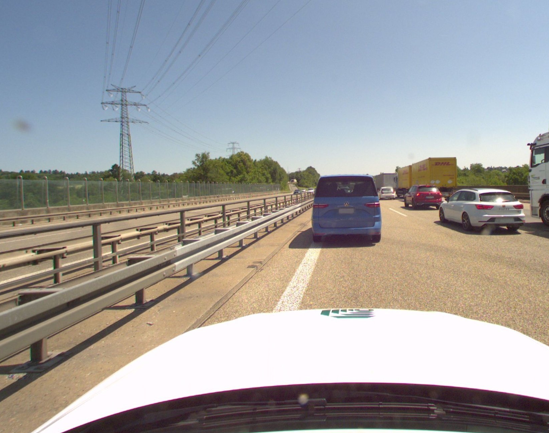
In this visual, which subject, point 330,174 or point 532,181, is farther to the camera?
point 532,181

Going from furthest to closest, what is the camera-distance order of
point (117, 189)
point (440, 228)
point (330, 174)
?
1. point (117, 189)
2. point (440, 228)
3. point (330, 174)

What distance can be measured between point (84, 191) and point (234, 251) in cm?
3175

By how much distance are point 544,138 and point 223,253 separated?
11816mm

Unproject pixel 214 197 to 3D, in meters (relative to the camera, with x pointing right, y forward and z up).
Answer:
(-10.41, 63.39, 3.51)

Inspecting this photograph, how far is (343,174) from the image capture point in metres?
8.57

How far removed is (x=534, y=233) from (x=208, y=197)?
5595 cm

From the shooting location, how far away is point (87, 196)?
34770 millimetres

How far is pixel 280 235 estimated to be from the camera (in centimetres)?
1007

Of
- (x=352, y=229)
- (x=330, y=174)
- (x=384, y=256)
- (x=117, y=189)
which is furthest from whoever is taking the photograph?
(x=117, y=189)

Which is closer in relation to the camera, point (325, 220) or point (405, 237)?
point (325, 220)

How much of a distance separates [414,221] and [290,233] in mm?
5900

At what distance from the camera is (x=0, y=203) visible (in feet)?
89.4

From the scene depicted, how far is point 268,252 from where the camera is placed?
760 centimetres

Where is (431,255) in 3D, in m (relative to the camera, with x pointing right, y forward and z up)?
(3.40, 6.60, -0.86)

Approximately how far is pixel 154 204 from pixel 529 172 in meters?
42.0

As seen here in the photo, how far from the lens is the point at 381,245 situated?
805 centimetres

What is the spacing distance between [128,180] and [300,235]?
3471 cm

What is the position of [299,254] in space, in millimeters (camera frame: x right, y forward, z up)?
(631, 7598, -858)

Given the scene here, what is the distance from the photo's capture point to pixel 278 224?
12.7 metres

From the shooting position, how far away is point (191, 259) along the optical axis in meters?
5.09

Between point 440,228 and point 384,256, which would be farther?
point 440,228

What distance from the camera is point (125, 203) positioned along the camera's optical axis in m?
39.7
